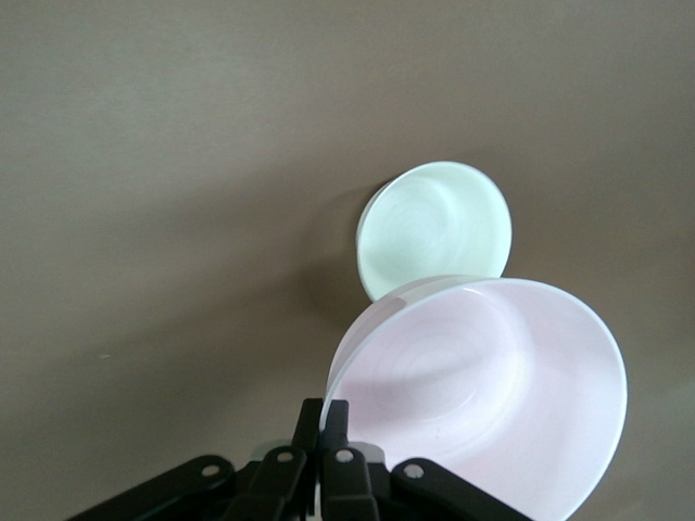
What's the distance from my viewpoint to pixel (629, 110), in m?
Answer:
Somewhere near 0.372 meters.
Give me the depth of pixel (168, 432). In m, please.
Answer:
About 0.334 meters from the camera.
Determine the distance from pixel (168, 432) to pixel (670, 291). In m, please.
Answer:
It's about 0.512 meters.
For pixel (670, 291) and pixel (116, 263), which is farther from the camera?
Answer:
My answer is pixel (670, 291).
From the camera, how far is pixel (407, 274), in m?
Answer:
Estimated at 0.346 meters.
